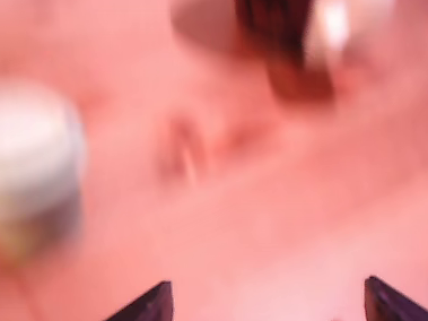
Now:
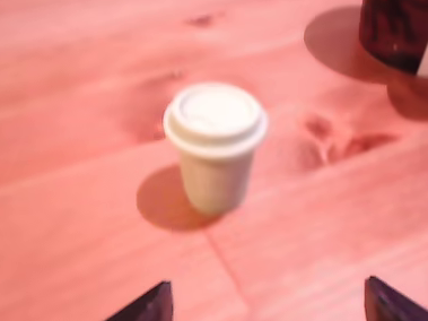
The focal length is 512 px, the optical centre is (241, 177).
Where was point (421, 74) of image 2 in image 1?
[307, 58]
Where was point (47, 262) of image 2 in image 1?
out of view
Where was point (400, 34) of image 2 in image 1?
[277, 7]
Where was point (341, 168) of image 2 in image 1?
[209, 183]
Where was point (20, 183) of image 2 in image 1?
out of view
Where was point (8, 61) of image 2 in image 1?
out of view
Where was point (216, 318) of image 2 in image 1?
out of view
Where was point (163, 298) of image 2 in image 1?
on the gripper
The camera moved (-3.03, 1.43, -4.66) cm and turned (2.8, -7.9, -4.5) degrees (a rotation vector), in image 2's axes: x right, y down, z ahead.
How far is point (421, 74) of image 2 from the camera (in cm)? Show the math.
Match in image 1: (307, 58)
Lens distortion: small
Corrected for the turn = (307, 58) rotated by (-2.8, 7.9, 4.5) degrees = (388, 89)
Parallax in x = 388 - 421 = -33 px
Pixels from centre = 388 - 241 = 147 px
Depth = (focal length * move right - pixels from centre * move ahead) / parallax = (512 * (-3.03) - 147 * (-4.66)) / (-33) = (-1551.36 - (-685.02)) / (-33) = -866.34 / (-33) = 26.3 cm
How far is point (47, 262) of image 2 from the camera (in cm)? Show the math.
Match in image 1: out of view, so can't triangulate
Depth by eye ~ 18.2 cm
